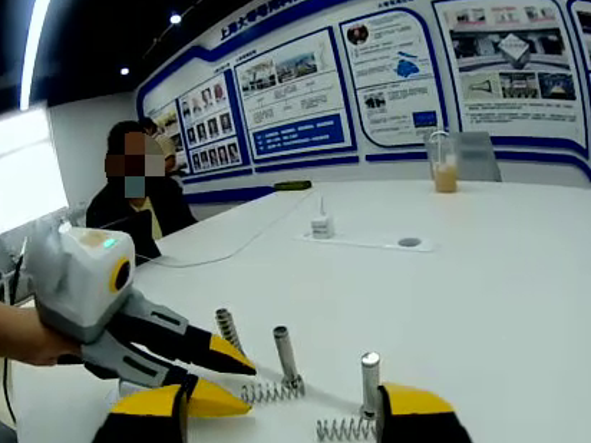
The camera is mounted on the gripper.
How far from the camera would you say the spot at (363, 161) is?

Around 2.40 m.

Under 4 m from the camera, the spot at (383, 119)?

Yes.

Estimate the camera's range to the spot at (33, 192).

Around 3.14 m.

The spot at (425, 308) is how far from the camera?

Around 0.30 m.

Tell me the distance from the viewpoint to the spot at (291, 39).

Around 2.34 m.

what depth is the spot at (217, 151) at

Around 3.44 m.

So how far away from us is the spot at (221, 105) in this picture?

Around 3.14 m.

